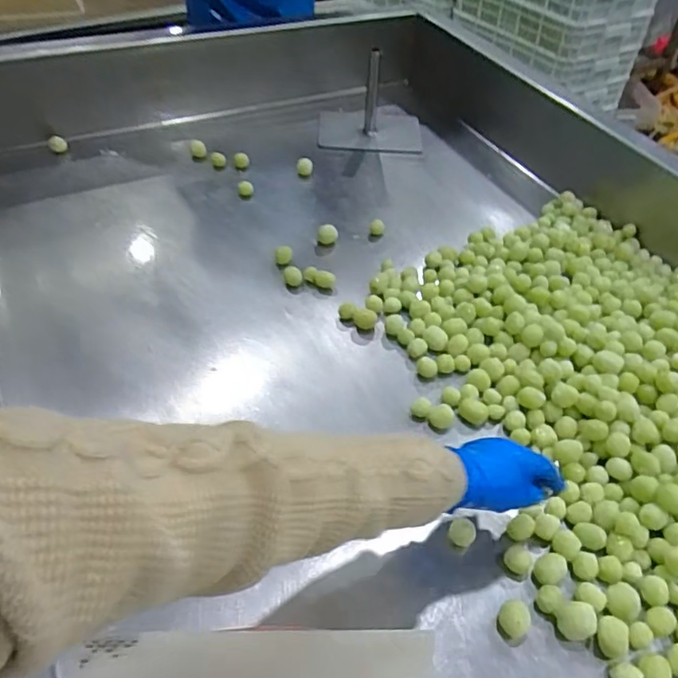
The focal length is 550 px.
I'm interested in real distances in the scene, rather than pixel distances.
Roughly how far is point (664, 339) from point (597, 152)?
2.510 feet

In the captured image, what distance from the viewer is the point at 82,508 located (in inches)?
8.72

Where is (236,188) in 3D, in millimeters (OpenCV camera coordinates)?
(-182, -269, 1035)

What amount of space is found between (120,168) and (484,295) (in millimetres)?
713

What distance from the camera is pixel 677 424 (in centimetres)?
61.3

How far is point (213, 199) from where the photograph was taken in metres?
1.018

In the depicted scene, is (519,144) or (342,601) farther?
(519,144)

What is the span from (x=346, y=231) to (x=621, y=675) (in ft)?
2.444

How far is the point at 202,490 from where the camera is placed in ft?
0.905

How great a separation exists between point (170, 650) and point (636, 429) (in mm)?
550

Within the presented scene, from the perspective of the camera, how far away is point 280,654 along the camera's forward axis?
1.452 feet

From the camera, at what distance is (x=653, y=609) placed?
0.514 metres

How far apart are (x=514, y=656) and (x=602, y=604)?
0.352 feet

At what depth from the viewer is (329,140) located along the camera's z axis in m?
1.169

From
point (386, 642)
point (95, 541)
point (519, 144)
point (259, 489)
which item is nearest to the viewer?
point (95, 541)

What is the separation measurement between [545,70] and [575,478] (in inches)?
64.74

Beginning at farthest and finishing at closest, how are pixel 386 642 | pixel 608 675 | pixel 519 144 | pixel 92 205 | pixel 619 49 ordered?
pixel 619 49 > pixel 519 144 > pixel 92 205 > pixel 608 675 > pixel 386 642

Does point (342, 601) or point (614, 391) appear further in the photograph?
point (614, 391)

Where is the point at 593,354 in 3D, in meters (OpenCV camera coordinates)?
(0.342, 0.021, 0.703)

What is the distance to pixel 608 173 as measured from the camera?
1.342 meters

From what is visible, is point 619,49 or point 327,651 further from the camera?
point 619,49

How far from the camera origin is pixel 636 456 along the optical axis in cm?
61.0

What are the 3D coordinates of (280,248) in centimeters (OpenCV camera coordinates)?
(-8.8, -13.8, 88.1)
